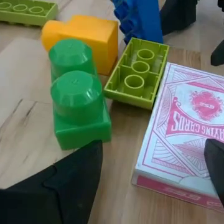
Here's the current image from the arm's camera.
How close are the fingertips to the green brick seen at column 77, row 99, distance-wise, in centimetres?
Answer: 5.0
